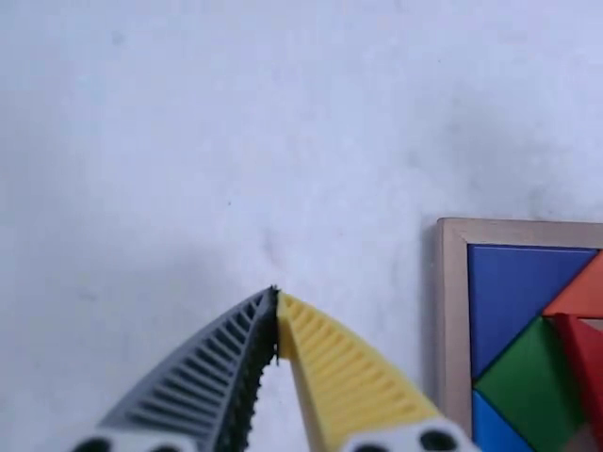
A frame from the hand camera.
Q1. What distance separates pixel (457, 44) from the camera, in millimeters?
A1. 182 mm

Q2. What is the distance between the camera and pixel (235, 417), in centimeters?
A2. 8.4 cm

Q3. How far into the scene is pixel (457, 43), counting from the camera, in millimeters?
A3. 182 mm

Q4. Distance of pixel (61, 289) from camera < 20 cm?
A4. yes

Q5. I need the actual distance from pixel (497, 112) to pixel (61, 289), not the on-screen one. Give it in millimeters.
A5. 189 mm

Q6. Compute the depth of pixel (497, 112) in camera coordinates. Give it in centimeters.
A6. 17.7 cm

